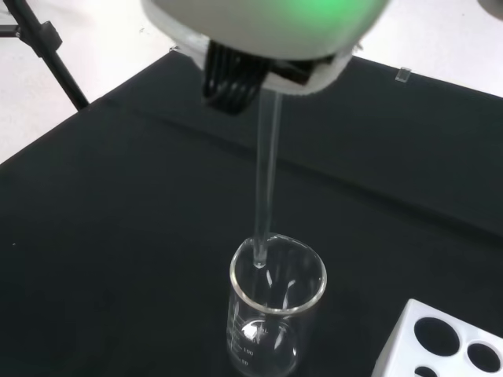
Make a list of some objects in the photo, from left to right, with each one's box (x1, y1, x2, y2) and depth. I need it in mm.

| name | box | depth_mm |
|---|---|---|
| black tripod | [0, 0, 89, 110] | 599 |
| clear glass beaker | [227, 234, 327, 377] | 310 |

